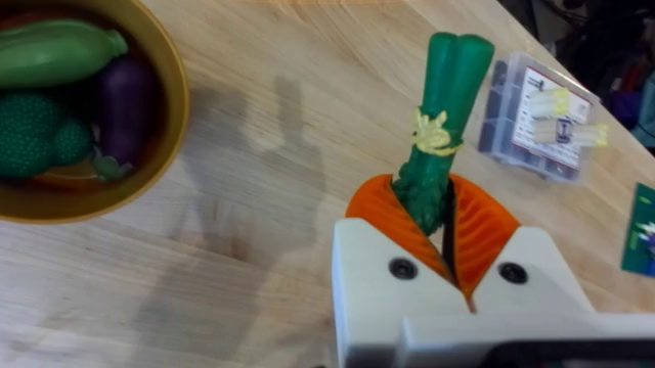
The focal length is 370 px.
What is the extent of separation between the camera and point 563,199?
57.9 cm

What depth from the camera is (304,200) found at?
374mm

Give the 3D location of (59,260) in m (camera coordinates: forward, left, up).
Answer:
(0.282, 0.200, -0.055)

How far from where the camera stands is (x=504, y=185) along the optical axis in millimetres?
515

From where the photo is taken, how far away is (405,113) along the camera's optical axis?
433 mm

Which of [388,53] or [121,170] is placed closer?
[121,170]

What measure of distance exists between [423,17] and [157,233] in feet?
1.23

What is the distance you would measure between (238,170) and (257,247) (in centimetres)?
7.5

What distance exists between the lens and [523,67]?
480 millimetres

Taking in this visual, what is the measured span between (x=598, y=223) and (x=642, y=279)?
0.19 m

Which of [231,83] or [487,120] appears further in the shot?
[487,120]

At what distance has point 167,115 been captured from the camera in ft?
0.92

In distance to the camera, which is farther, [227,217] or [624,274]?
[624,274]

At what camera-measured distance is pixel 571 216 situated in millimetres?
590

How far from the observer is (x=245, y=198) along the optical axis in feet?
1.14

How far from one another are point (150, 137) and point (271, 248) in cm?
14.7

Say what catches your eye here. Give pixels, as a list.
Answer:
- vegetable [441, 122]

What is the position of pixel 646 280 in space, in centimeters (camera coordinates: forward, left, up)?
(70.8, -61.1, -17.6)
